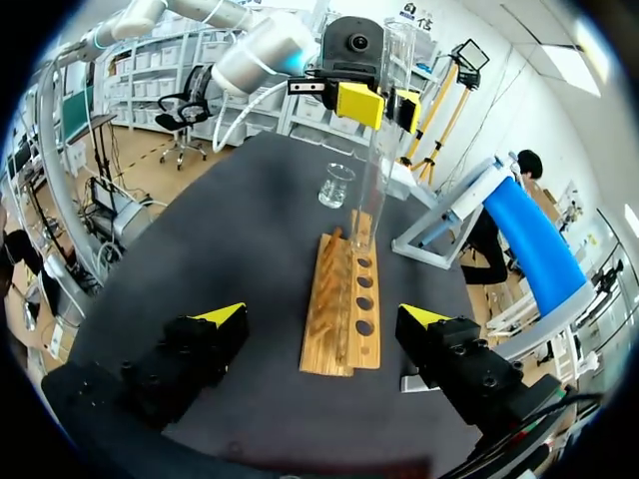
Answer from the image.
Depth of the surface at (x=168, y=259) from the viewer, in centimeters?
26.5 cm
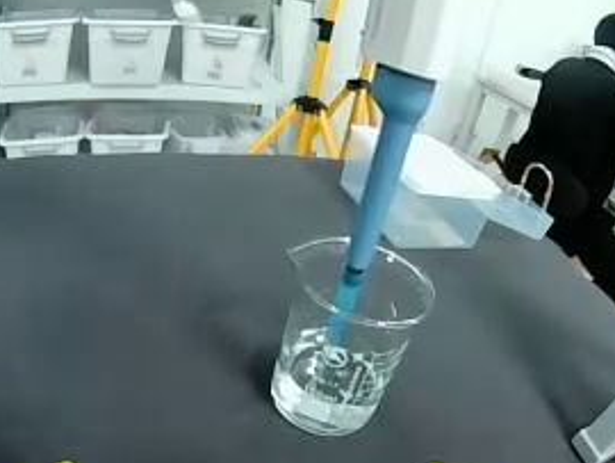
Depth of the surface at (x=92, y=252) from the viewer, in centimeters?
31.6 cm
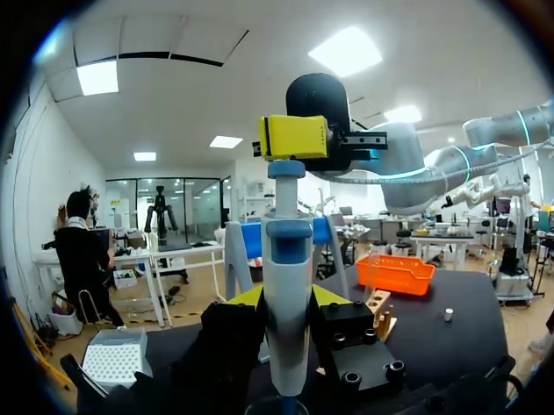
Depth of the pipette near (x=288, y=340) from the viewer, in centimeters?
8.7 cm
